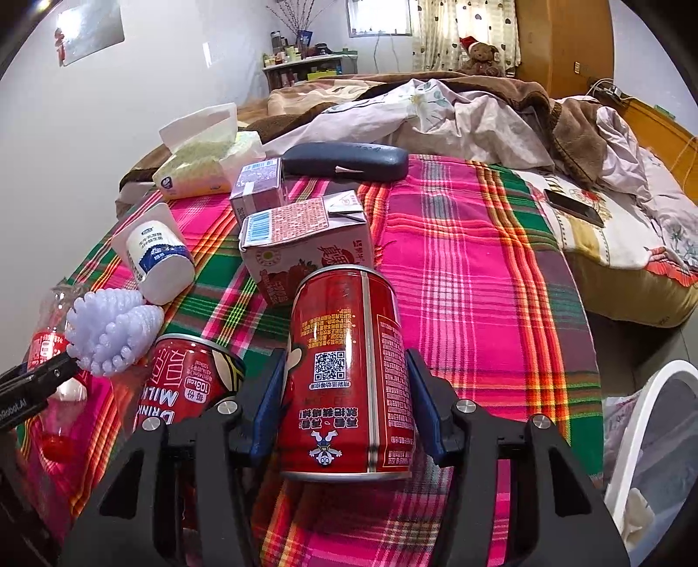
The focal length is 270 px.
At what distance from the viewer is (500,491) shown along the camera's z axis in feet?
0.268

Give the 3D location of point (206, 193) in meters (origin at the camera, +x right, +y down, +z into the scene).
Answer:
(-0.167, -0.119, 0.289)

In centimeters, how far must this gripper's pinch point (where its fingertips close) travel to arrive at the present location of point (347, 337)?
3.7

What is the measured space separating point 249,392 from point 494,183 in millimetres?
294

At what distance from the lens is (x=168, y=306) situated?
0.179 m

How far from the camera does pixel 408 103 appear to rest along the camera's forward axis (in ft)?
1.426

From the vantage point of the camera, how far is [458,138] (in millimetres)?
456

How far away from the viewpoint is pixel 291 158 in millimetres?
279

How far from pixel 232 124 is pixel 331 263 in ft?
0.770

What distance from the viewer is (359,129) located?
1.398 ft

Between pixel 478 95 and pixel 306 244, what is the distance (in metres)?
0.669

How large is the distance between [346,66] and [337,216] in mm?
2304

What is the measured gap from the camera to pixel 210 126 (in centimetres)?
24.4

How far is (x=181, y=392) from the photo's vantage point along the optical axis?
85 mm

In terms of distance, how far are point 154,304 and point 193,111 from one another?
170.1 centimetres

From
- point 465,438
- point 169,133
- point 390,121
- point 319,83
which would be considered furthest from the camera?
point 319,83

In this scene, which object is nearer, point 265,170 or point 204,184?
point 265,170

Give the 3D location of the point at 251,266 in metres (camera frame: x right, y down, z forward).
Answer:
(-0.050, -0.013, 0.143)

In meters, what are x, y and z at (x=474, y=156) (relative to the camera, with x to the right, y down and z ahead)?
(0.300, -0.301, 0.502)

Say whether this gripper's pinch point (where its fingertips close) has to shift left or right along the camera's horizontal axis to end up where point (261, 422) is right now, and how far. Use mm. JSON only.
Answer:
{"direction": "left", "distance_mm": 26}

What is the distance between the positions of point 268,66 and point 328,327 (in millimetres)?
2468

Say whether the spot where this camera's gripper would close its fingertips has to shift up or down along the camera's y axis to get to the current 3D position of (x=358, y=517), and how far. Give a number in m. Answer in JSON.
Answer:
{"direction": "down", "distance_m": 0.063}

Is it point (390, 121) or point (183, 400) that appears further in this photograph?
point (390, 121)

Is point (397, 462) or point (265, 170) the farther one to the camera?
point (265, 170)

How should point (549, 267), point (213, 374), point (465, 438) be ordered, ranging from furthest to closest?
1. point (549, 267)
2. point (213, 374)
3. point (465, 438)

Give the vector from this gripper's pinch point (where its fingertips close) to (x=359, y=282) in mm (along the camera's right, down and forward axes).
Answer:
(6, -39, -16)

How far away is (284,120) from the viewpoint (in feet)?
1.433
